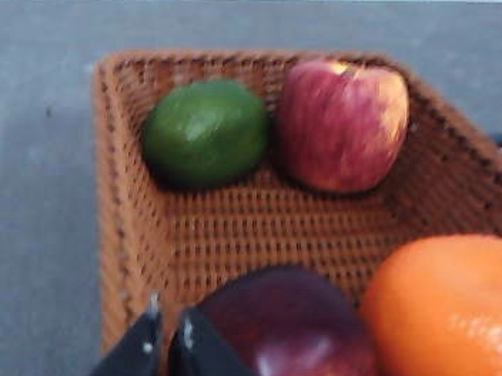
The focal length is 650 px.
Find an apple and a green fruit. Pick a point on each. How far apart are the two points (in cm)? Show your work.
Apple: pixel (344, 111), depth: about 33.4 cm
Green fruit: pixel (207, 131), depth: about 33.9 cm
Difference across the image: about 7.1 cm
Depth difference = 33.9 - 33.4 = 0.5 cm
Distance = sqrt(difference across the image^2 + depth difference^2) = sqrt(7.1^2 + 0.5^2) = 7.1 cm
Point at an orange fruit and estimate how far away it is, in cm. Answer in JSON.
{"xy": [482, 331], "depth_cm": 20.9}
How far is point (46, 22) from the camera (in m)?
0.64
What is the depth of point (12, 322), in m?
0.29
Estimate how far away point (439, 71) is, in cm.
58.1
